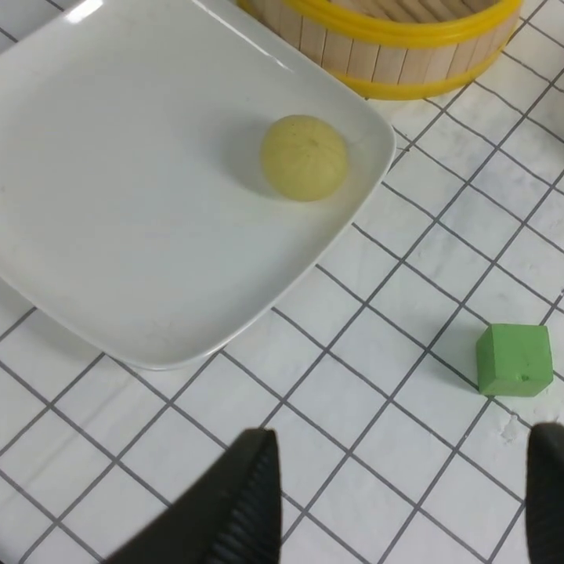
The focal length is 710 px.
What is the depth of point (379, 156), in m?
0.47
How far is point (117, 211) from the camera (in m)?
0.44
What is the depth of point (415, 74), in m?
0.49
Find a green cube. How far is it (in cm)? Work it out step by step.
Pixel: (512, 345)
Edge pixels: (477, 360), (551, 360)
Size in the image = 551 - 477 = 74 px
Real size ~ 4.3 cm
Depth = focal length * real size / size in the image = 710 * 4.3 / 74 = 41.3 cm
